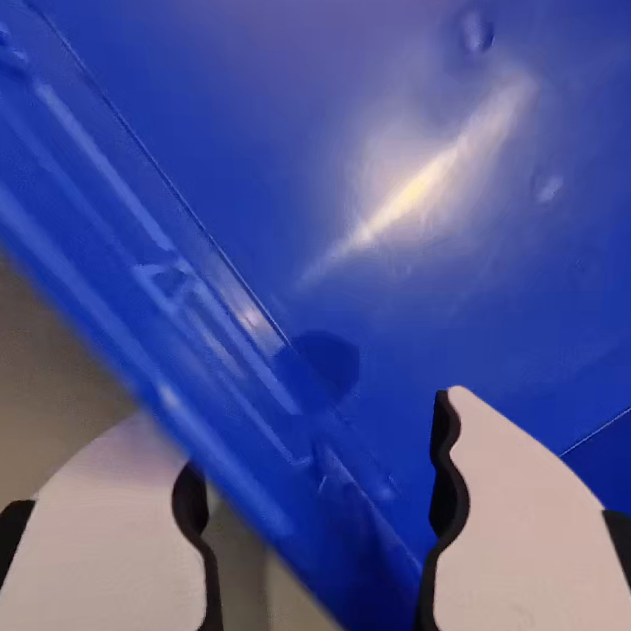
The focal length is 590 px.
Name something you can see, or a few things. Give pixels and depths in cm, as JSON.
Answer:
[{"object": "blue bin", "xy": [461, 29], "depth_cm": 18.2}]

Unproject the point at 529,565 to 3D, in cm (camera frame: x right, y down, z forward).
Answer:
(3.0, 3.5, 7.6)

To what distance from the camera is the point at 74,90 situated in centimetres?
15.2

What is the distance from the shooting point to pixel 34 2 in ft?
0.551

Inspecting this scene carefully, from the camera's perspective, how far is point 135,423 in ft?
0.356

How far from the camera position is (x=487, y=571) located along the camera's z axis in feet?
0.246

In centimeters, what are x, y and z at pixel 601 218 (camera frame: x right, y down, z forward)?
(9.1, -2.7, 19.5)

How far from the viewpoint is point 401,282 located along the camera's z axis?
0.191 meters

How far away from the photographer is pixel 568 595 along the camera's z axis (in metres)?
0.071

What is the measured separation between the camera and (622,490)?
18.0 cm

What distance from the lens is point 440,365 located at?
19.7 centimetres
